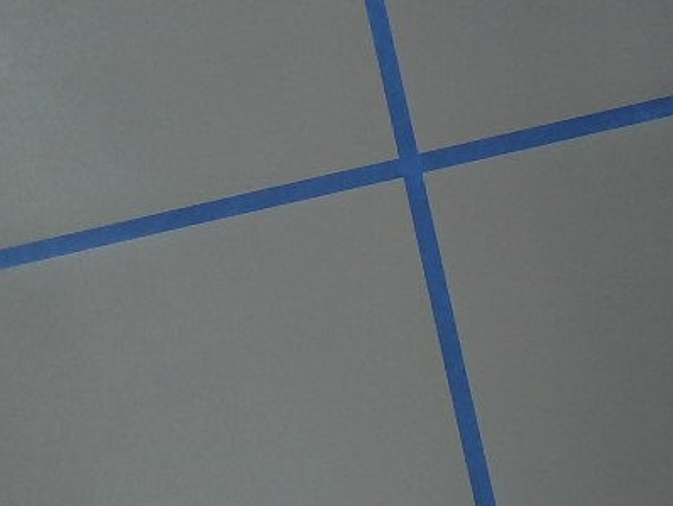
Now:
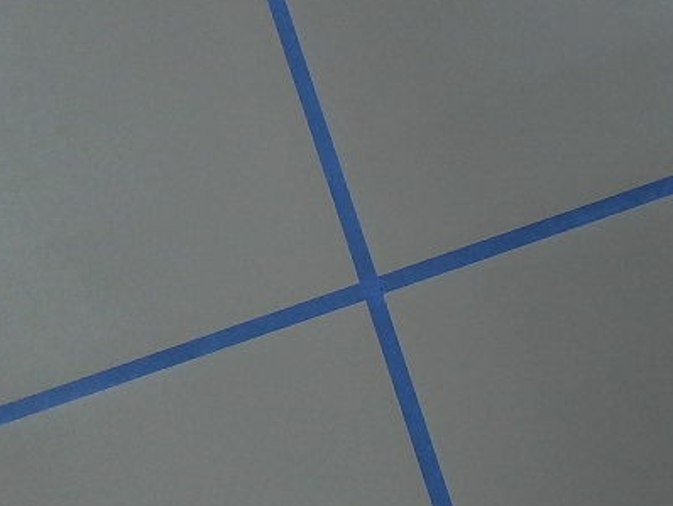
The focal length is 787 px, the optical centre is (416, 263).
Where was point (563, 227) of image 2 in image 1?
[622, 122]
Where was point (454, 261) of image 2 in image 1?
[501, 145]
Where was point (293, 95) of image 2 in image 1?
out of view
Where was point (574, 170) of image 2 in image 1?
[641, 60]
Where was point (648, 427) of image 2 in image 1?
out of view
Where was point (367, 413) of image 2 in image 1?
[393, 295]
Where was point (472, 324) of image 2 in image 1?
[513, 213]
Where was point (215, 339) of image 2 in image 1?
[240, 200]
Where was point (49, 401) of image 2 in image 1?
[60, 247]
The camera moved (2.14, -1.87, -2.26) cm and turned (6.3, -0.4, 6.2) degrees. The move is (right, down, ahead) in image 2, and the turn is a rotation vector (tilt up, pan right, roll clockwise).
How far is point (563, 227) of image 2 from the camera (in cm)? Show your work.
In image 1: (622, 122)
Lens distortion: small
With the camera's turn undone = (622, 122) rotated by (-6.3, 0.4, -6.2) degrees = (613, 188)
Disparity in x = 613 - 563 = 50 px
Pixels from centre = 613 - 416 = 197 px
Depth = (focal length * move right - pixels from centre * move ahead) / disparity = (787 * 2.14 - 197 * (-2.26)) / 50 = (1684.18 - (-445.22)) / 50 = 2129.4 / 50 = 42.6 cm
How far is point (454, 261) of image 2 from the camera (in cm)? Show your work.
In image 1: (501, 145)
Lens distortion: small
With the camera's turn undone = (501, 145) rotated by (-6.3, 0.4, -6.2) degrees = (497, 224)
Disparity in x = 497 - 454 = 43 px
Pixels from centre = 497 - 416 = 81 px
Depth = (focal length * move right - pixels from centre * move ahead) / disparity = (787 * 2.14 - 81 * (-2.26)) / 43 = (1684.18 - (-183.06)) / 43 = 1867.24 / 43 = 43.4 cm
